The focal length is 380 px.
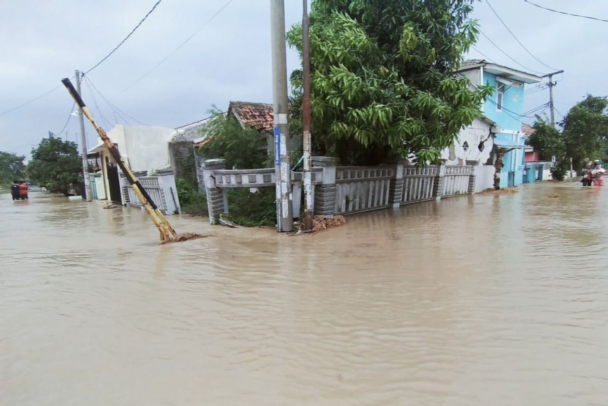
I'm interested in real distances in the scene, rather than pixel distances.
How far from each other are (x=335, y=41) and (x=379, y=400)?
744cm

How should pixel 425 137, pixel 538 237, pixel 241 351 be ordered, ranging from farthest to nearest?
pixel 425 137, pixel 538 237, pixel 241 351

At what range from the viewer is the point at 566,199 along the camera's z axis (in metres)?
12.9

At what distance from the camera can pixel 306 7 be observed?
754cm

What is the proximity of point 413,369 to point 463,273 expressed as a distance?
2.37 meters

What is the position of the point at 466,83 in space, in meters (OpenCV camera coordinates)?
(3.62, -2.66, 8.56)

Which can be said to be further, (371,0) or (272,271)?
(371,0)

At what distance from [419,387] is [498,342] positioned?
90 cm

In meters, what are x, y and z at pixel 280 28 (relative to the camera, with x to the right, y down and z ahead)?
(-0.45, -3.44, 7.56)

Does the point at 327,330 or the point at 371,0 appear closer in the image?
the point at 327,330

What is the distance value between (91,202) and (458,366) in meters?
22.4

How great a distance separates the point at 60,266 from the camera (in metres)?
5.93

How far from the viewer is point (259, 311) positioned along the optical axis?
375cm

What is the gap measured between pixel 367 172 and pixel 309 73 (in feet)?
10.1

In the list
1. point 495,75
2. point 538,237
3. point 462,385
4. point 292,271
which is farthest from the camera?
point 495,75

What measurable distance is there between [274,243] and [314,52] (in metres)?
4.27

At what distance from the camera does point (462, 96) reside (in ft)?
27.3

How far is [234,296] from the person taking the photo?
424cm

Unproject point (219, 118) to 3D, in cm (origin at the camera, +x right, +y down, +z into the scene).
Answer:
(-257, -255, 1162)

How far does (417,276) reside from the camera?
464cm

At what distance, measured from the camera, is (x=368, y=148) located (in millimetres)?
10375

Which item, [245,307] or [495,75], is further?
[495,75]

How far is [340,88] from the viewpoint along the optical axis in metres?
7.88
